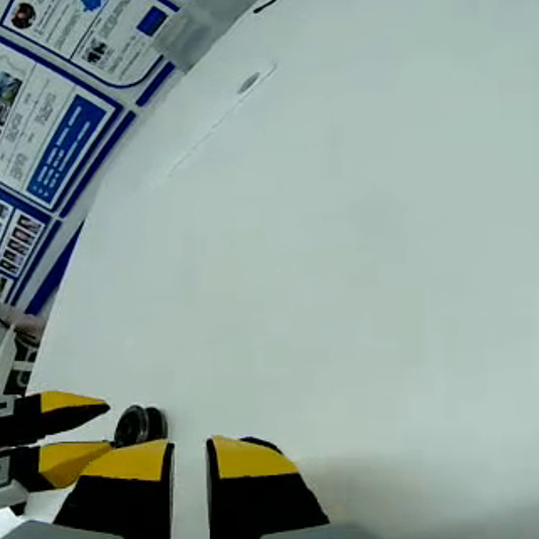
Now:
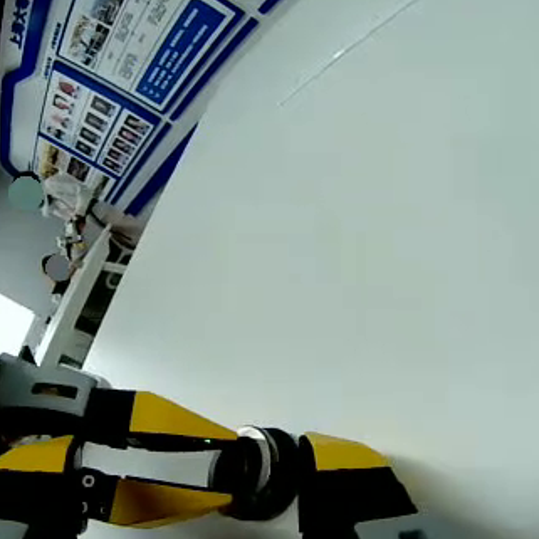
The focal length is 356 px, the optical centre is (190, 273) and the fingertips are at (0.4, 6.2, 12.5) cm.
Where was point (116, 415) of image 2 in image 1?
[32, 408]
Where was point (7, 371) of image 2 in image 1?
out of view
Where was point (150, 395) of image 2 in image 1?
[51, 393]
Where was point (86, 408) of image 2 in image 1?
[14, 410]
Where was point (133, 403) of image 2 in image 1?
[40, 399]
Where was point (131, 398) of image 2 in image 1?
[39, 397]
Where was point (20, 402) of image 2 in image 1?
out of view
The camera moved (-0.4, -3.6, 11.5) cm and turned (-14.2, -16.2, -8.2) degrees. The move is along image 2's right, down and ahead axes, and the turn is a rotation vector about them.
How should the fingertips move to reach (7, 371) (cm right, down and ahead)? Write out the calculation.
Match in image 1: out of view, so can't triangulate
Depth ≈ 16.5 cm
Right of the camera ≈ -9.6 cm
Down from the camera ≈ 5.2 cm
Offset = (right, down, depth) − fingertips = (-9.6, 5.2, 16.5) − (0.4, 6.2, 12.5) = (-10.0, -1.0, 4.0) cm
Between the fingers? no
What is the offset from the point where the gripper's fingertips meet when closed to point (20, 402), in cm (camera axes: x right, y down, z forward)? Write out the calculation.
Match in image 1: out of view, so can't triangulate
Depth ≈ 15.2 cm
Right of the camera ≈ -8.3 cm
Down from the camera ≈ 6.3 cm
Offset = (right, down, depth) − fingertips = (-8.3, 6.3, 15.2) − (0.4, 6.2, 12.5) = (-8.7, 0.1, 2.7) cm
Between the fingers? no
